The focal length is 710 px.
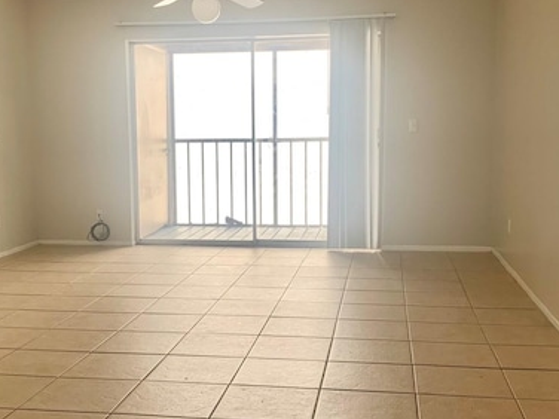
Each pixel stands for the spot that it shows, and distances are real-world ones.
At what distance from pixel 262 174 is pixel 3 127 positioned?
2640 mm

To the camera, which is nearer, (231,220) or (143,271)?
(143,271)

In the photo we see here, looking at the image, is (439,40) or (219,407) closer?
(219,407)

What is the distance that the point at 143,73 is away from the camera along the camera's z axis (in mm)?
7021

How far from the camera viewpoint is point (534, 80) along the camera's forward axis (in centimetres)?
456

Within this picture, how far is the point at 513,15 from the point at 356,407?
3633 mm

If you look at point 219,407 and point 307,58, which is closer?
point 219,407

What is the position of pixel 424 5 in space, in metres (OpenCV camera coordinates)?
(1.26, -1.78, 6.20)

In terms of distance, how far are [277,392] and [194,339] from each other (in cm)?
87

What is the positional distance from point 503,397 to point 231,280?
2644 mm

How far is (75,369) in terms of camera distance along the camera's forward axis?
10.6ft

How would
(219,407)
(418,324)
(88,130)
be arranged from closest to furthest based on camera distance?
1. (219,407)
2. (418,324)
3. (88,130)

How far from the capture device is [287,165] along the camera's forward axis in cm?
778

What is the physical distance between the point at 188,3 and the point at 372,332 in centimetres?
386

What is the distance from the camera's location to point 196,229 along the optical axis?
780 cm

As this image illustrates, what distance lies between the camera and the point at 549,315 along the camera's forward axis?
4.05m

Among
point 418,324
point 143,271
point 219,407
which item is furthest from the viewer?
point 143,271

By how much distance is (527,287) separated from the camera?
473 cm

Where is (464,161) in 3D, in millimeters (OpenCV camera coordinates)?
(1622, -425, 6292)

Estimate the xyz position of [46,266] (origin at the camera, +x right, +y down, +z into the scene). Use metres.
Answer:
(-1.90, 0.47, 5.73)

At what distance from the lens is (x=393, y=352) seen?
348cm

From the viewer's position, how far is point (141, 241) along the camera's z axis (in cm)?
688

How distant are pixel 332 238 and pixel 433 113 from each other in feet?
4.67
